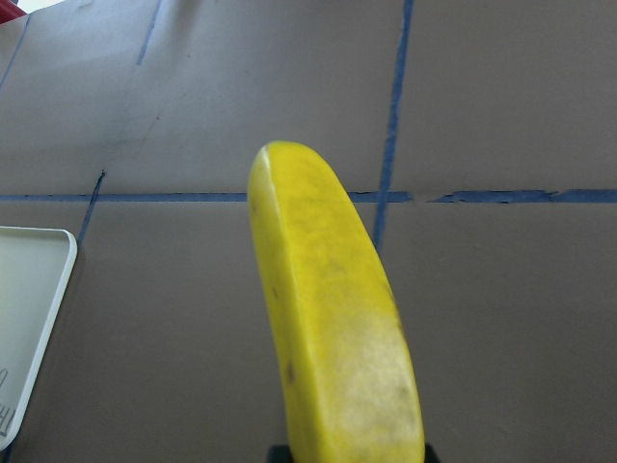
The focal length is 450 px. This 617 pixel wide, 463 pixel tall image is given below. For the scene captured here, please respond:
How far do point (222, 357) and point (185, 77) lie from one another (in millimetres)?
366

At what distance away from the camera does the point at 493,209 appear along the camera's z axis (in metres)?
0.34

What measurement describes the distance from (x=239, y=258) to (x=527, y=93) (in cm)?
29.4

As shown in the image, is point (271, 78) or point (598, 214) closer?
point (598, 214)

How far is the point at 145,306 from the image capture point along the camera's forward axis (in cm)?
48.0

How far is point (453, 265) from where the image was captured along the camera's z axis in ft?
1.12

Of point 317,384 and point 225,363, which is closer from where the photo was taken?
point 317,384

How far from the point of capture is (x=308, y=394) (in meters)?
0.12

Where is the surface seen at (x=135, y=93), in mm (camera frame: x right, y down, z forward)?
(-244, -192, 623)

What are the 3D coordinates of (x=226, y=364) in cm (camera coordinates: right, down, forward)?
(-7.7, 12.3, 40.9)

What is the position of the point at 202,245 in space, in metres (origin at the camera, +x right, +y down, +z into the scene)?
(-0.113, 0.016, 0.470)

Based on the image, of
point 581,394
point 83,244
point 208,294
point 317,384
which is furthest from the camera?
point 83,244

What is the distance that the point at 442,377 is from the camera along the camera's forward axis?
32.0 cm

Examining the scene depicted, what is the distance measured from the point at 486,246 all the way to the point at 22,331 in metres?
0.56

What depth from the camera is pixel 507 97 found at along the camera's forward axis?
36.7cm

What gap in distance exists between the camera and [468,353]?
318 millimetres

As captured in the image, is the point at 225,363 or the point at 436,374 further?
the point at 225,363

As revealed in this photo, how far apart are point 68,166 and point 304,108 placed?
15.17 inches

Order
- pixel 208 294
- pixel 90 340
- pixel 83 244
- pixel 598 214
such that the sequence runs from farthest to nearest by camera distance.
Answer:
1. pixel 83 244
2. pixel 90 340
3. pixel 208 294
4. pixel 598 214

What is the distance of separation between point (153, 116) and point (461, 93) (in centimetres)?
39.1

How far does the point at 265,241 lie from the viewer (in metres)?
0.16

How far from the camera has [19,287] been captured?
1.961 ft

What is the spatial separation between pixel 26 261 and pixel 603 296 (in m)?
0.66
